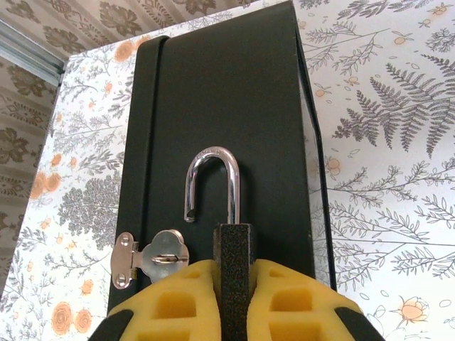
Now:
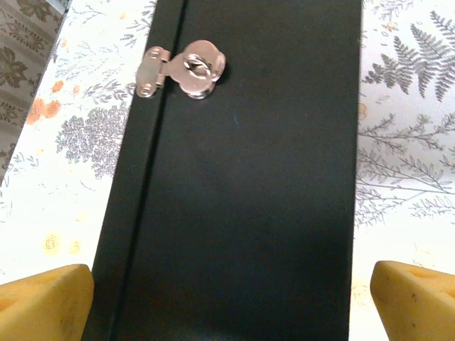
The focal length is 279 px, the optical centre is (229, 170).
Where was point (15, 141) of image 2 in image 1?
[23, 213]
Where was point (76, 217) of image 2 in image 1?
[83, 288]
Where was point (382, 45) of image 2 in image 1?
[346, 99]
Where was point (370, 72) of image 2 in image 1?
[338, 127]
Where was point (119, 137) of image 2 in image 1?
[116, 206]
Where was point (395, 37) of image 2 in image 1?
[357, 91]
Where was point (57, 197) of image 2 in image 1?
[64, 270]
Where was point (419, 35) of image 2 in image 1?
[379, 88]
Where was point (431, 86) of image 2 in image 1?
[397, 136]
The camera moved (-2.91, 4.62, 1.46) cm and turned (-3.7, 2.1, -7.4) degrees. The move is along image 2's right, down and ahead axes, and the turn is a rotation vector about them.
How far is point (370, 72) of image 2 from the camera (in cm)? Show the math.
In image 1: (338, 127)
Lens distortion: small
Without the rotation = (338, 127) rotated by (3.7, -2.1, 7.4) degrees = (333, 123)
Shift in y = 123 - 72 = 51 px
Pixels from centre = 123 - 170 = -47 px
Depth = (focal length · move down - pixels from centre · move ahead) / shift = (279 · 4.62 - (-47) · 1.46) / 51 = (1288.98 - (-68.62)) / 51 = 1357.6 / 51 = 26.6 cm
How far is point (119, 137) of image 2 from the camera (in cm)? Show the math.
In image 1: (116, 206)
Lens distortion: small
Without the rotation = (116, 206) rotated by (3.7, -2.1, 7.4) degrees = (102, 173)
Shift in y = 173 - 137 = 36 px
Pixels from centre = 173 - 170 = 3 px
Depth = (focal length · move down - pixels from centre · move ahead) / shift = (279 · 4.62 - 3 · 1.46) / 36 = (1288.98 - 4.38) / 36 = 1284.6 / 36 = 35.7 cm
